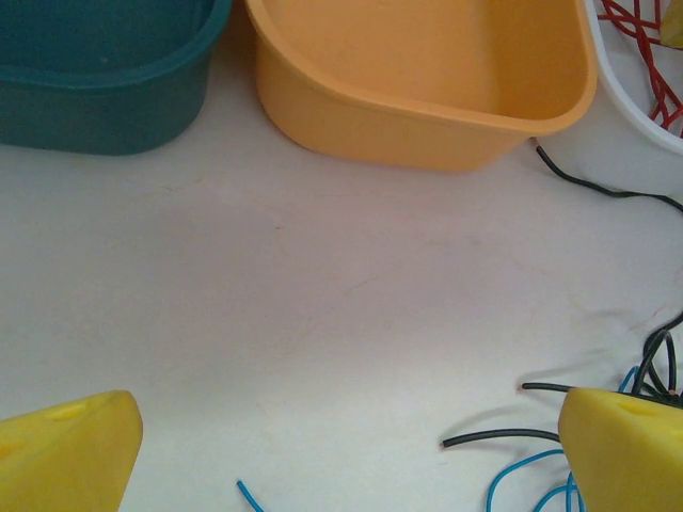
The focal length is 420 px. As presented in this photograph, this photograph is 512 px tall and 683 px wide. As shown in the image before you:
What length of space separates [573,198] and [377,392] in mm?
173

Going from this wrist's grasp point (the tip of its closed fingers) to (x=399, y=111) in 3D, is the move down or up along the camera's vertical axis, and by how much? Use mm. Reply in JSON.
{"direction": "up", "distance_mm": 89}

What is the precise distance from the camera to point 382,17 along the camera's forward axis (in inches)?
9.90

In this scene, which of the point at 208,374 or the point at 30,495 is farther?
the point at 208,374

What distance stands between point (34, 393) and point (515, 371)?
20.9 cm

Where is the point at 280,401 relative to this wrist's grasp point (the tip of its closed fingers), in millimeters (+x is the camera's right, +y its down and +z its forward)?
(-28, 26, 82)

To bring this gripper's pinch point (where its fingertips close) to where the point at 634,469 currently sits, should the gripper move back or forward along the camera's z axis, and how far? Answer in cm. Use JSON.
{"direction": "back", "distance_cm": 2.2}

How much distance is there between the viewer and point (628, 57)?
31.1cm

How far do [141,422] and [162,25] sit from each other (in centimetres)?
19.5

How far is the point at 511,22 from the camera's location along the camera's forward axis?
0.249m

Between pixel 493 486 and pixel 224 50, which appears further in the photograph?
pixel 224 50

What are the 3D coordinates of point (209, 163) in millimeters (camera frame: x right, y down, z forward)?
(-62, -43, 197)

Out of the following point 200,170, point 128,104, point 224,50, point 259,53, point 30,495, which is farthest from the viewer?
point 224,50

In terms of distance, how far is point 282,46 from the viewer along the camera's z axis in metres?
0.149

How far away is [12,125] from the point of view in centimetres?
14.8

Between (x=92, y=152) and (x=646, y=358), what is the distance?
0.280 m

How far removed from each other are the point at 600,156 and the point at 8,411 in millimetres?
293

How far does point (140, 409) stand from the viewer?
0.160m

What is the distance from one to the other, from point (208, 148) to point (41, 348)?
108 millimetres

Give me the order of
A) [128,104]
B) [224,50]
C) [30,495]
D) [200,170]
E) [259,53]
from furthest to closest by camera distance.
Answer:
1. [224,50]
2. [200,170]
3. [259,53]
4. [128,104]
5. [30,495]

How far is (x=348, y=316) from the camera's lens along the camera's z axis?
0.194 meters

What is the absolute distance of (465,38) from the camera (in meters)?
0.266

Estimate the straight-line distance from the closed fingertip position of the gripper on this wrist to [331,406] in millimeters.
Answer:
92

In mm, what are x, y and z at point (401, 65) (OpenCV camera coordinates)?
(35, -111, 245)

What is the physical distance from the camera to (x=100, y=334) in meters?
0.164

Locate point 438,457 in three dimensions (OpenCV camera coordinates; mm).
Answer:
(43, 90, 187)
